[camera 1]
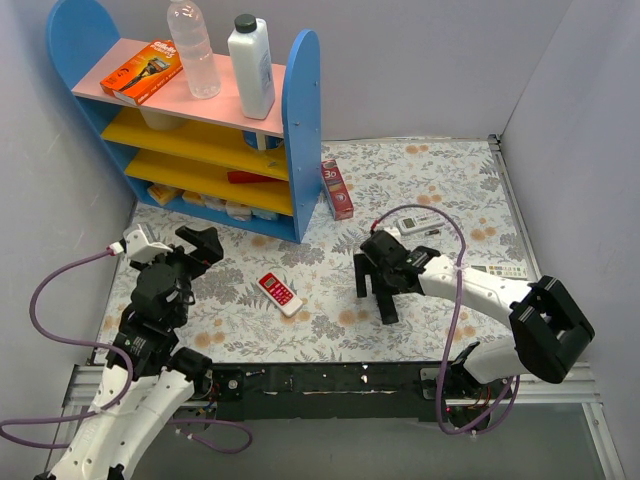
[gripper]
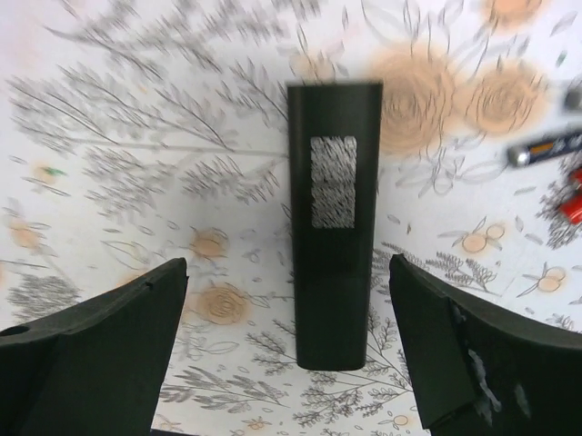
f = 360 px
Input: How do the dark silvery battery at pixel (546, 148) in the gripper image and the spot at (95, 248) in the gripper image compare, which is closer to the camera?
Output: the dark silvery battery at pixel (546, 148) in the gripper image
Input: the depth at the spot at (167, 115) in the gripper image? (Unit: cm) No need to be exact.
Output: 16cm
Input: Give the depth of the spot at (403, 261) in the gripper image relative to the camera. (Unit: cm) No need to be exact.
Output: 14cm
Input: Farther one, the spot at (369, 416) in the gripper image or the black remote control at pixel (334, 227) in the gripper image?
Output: the spot at (369, 416) in the gripper image
